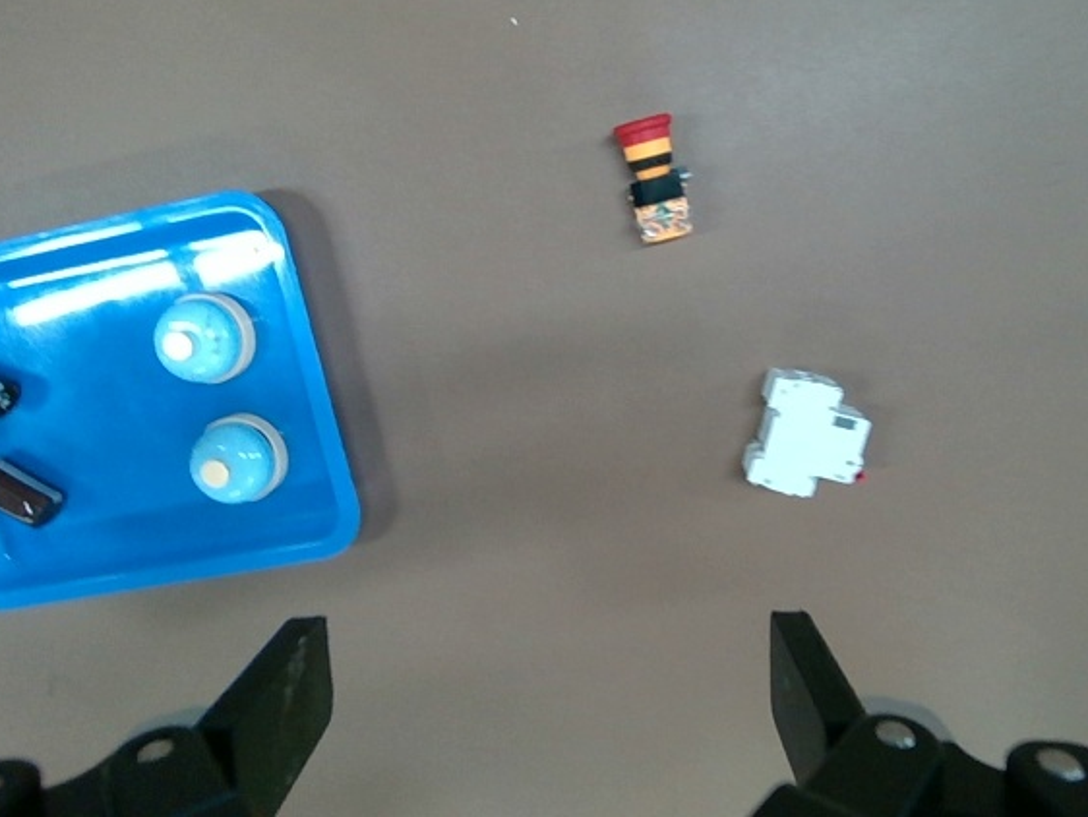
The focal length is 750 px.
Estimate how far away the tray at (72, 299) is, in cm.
54.0
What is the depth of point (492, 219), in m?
0.51
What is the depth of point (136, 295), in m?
0.54
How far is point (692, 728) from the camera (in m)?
0.57
